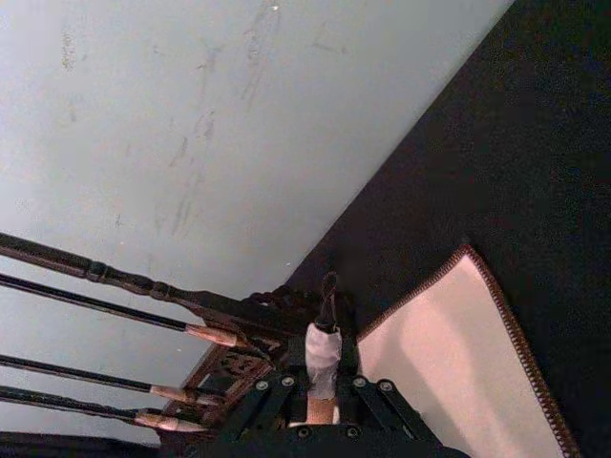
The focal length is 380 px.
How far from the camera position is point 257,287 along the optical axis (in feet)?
1.703

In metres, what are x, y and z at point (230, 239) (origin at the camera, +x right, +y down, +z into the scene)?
(-0.087, 0.012, 0.450)

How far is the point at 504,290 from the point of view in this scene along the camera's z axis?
207 millimetres

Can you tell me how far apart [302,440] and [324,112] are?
0.286 m

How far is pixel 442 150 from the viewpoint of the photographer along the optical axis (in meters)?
0.293

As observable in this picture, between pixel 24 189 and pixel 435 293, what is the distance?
16.17 inches

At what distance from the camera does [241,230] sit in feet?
1.444

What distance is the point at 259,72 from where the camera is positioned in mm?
311

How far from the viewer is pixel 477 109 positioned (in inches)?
10.64

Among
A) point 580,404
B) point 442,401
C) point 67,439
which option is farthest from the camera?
point 67,439

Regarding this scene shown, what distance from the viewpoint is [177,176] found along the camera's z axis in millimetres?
383

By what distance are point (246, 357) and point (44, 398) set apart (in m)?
0.217

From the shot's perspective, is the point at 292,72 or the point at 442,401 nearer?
the point at 442,401

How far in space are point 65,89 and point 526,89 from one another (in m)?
0.352

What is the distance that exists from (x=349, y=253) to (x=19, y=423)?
3.065 feet

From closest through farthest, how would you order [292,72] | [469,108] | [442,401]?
[442,401] → [469,108] → [292,72]

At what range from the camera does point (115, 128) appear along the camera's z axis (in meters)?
0.342

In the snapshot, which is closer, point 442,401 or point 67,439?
point 442,401

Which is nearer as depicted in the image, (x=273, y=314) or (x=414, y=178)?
(x=273, y=314)

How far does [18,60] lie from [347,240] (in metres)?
0.321

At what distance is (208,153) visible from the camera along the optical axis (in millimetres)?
364

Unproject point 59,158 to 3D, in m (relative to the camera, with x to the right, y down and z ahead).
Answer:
(-0.237, -0.069, 0.362)

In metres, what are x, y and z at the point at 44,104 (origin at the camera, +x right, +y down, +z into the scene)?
(-0.225, -0.109, 0.323)
